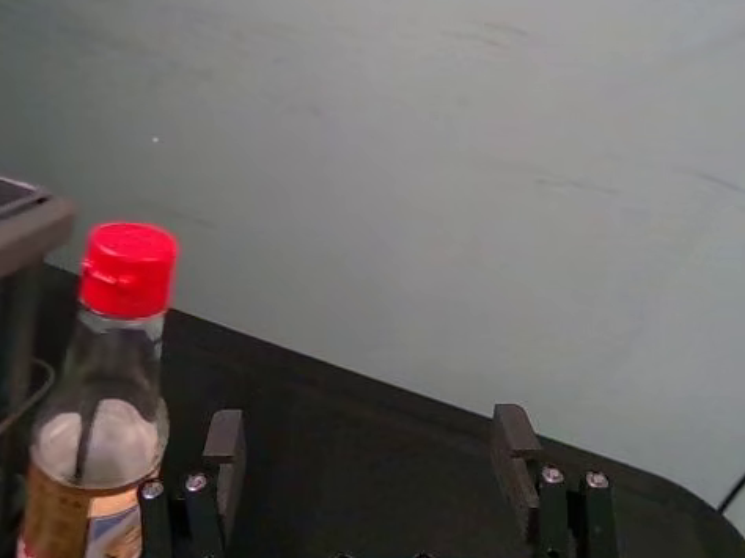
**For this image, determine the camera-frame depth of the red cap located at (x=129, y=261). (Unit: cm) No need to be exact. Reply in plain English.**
The range from the camera to the red cap located at (x=129, y=261) is 20 centimetres.

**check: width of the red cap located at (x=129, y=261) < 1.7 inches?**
Yes.

